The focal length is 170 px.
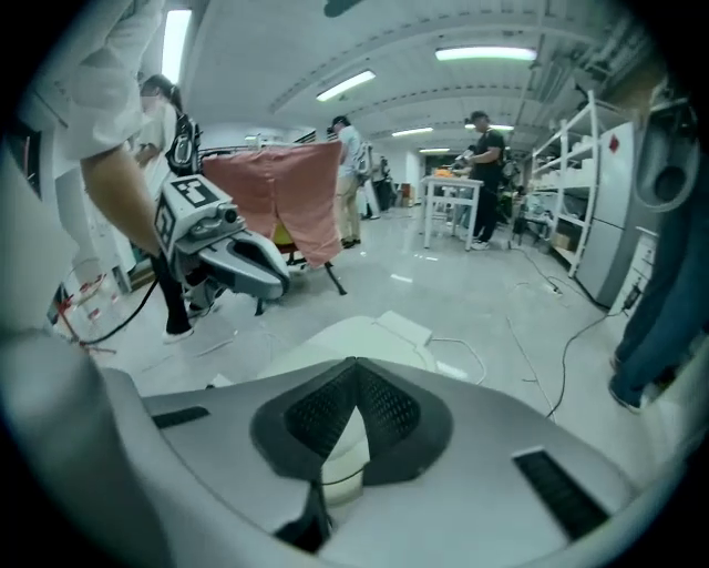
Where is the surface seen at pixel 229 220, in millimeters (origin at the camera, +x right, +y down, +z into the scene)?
(-169, -78, 183)

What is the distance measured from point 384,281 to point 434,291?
379mm

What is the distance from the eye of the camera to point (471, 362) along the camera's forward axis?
2.004 feet

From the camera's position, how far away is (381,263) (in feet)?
5.21

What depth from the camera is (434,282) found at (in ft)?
4.04

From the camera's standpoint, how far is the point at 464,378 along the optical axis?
1.814 ft

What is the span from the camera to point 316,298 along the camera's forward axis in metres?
1.12

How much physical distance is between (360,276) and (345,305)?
1.279 feet

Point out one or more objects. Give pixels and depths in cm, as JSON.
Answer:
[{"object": "lid", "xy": [359, 334], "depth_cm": 29.3}]

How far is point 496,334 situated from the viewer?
711mm

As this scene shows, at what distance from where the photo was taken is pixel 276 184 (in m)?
0.59

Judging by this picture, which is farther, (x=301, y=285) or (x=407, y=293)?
(x=301, y=285)

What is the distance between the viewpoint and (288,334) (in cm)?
83.8

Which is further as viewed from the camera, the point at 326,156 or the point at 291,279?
the point at 291,279

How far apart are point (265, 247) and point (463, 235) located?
2957 millimetres

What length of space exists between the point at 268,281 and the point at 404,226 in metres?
3.18

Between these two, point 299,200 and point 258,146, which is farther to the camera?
point 258,146

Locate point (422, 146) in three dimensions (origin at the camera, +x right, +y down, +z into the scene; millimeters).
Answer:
(2117, -4332, 4464)
